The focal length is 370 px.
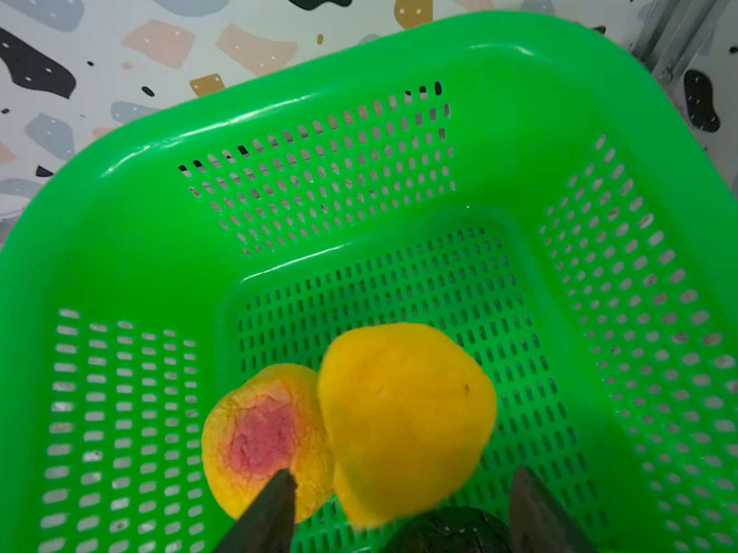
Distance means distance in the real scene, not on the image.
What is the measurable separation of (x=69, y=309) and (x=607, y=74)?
0.765ft

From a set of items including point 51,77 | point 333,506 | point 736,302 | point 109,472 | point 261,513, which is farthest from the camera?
point 51,77

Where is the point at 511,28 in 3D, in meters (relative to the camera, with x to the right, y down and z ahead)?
(0.060, -0.097, 0.148)

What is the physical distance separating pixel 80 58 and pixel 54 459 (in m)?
0.21

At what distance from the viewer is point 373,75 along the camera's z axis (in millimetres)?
157

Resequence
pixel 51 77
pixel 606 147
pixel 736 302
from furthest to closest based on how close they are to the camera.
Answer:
pixel 51 77
pixel 606 147
pixel 736 302

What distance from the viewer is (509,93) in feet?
0.52

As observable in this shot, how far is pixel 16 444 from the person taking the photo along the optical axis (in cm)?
13.6

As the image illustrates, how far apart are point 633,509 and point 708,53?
28.8cm

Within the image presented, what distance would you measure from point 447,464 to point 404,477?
0.71 inches

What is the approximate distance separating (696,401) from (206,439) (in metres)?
0.19

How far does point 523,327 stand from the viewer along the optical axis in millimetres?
196

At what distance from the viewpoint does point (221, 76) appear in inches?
9.97

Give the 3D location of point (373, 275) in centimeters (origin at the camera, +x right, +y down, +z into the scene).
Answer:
(0.4, -0.1, 22.6)

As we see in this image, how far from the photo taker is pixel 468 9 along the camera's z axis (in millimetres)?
231

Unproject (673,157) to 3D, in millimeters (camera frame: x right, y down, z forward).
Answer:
(104, -38, 115)

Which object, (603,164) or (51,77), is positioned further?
(51,77)

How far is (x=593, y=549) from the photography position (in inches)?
2.47

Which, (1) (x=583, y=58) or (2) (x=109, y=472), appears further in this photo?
(2) (x=109, y=472)

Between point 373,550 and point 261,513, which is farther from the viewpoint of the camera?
point 373,550

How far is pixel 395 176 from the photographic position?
202 millimetres

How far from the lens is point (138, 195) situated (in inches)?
6.98

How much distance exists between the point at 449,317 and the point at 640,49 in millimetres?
250
